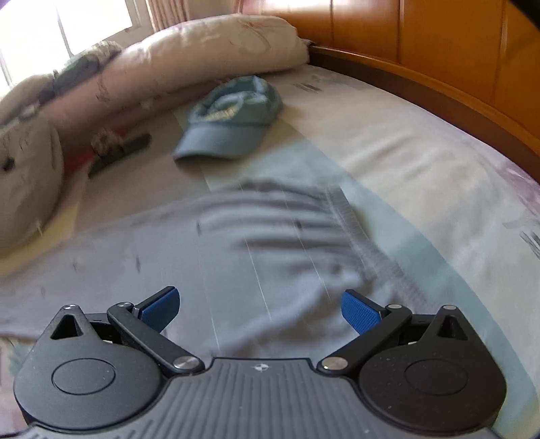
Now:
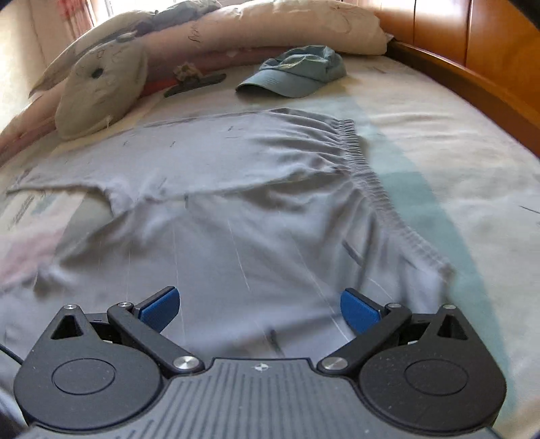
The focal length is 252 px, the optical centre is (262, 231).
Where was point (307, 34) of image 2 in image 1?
[225, 63]
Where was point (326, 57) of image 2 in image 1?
[261, 92]
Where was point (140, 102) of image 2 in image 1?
[64, 189]
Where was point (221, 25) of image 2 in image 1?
[130, 75]
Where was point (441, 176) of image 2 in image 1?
[438, 228]
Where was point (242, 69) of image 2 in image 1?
[163, 120]
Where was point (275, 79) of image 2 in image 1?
[219, 139]
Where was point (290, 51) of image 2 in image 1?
[216, 90]
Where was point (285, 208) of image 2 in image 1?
[327, 337]
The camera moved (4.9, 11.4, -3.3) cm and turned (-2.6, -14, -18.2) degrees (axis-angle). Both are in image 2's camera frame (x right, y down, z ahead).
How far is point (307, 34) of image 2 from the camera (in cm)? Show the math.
In image 1: (225, 63)
Lens distortion: too large to triangulate
Depth ≈ 54.7 cm
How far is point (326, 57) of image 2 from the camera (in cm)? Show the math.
In image 1: (261, 92)
Lens distortion: too large to triangulate
Depth ≈ 43.0 cm
